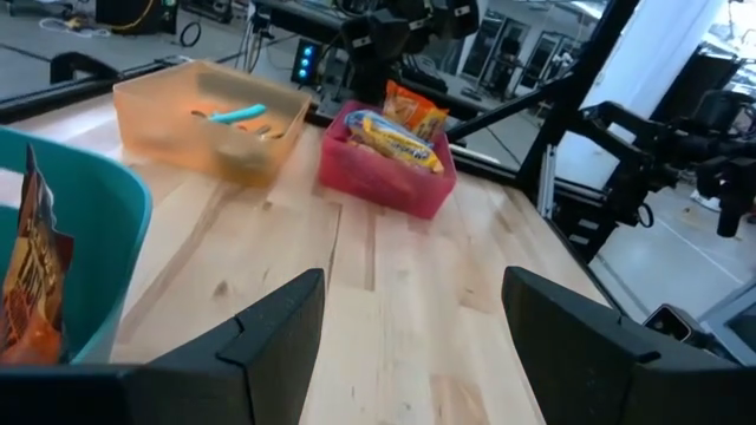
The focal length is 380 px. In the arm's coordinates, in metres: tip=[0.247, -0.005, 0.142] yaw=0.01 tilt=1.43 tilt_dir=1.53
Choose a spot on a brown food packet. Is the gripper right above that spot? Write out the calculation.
Brown food packet: pixel (43, 248)
Where the gripper would land: below the picture
Offset right in the picture: about -0.134 m
Offset up in the picture: about 0.038 m
Picture right, in the arm's axes = (cos(yaw), sin(yaw)) = (cos(0.01), sin(0.01)) = (1.000, 0.010)
Picture up, in the arm's axes = (-sin(yaw), cos(yaw)) = (-0.010, 1.000)
Move = offset right * picture right + offset up * picture up = -0.134 * (1.000, 0.010) + 0.038 * (-0.010, 1.000) = (-0.134, 0.037) m
Goal = tip + move = (0.247, -0.005) + (-0.134, 0.037) = (0.113, 0.032) m
Length of the move = sqrt((-0.134)^2 + 0.037^2) = 0.139 m
Lined up (within 0.02 m)? 0.139 >= 0.02, so no
